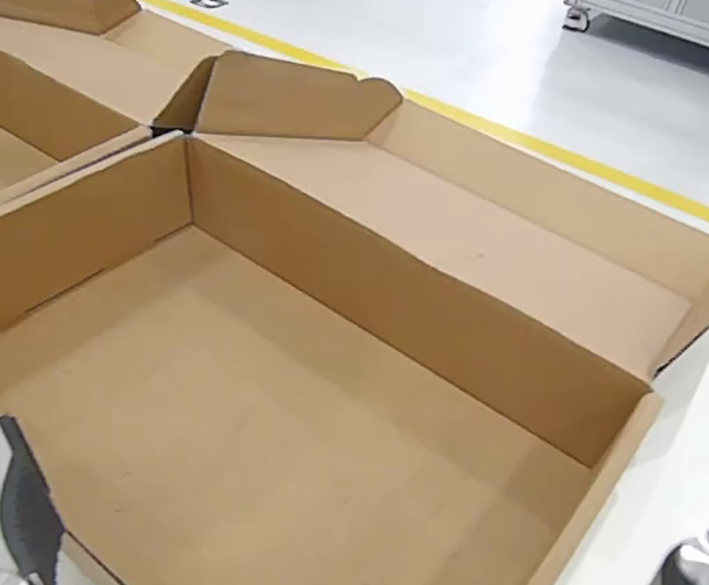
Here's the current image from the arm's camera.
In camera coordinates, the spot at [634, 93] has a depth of 97.1 inches.
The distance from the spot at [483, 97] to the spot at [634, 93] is 25.8 inches.
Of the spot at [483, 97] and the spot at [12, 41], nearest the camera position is the spot at [12, 41].
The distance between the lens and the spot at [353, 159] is 20.2 inches.
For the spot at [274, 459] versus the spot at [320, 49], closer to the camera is the spot at [274, 459].
